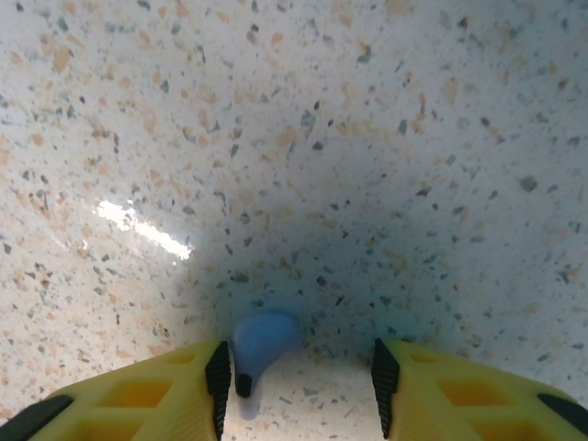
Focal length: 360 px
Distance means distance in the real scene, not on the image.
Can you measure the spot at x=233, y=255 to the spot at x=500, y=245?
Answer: ~63 millimetres
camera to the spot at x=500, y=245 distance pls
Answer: ~83 millimetres
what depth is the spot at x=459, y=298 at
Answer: ~87 millimetres
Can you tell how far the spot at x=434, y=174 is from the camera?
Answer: ~80 millimetres
